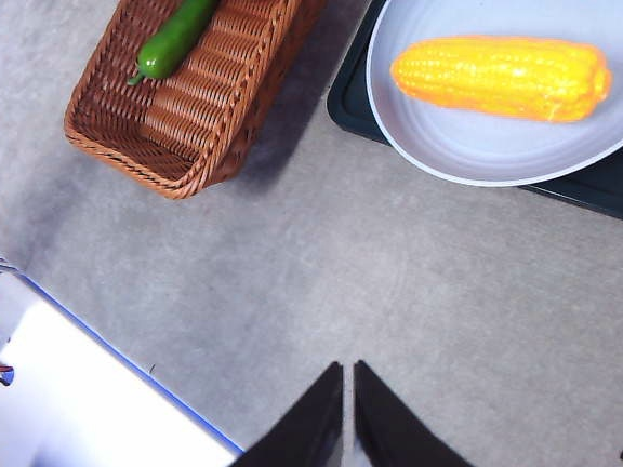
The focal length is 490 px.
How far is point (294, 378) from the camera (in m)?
0.35
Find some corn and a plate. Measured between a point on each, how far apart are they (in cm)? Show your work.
Corn: at (500, 78), depth ≈ 28.4 cm
Plate: at (468, 150), depth ≈ 32.7 cm
Gap across the image ≈ 3.3 cm
Depth gap = 32.7 - 28.4 = 4.3 cm
Straight-line distance = √(gap across the image² + depth gap²) = √(3.3² + 4.3²) = 5.4 cm
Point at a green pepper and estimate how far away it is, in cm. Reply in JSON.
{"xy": [174, 37], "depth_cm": 44.3}
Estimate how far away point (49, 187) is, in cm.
53.9
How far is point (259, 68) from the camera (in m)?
0.35
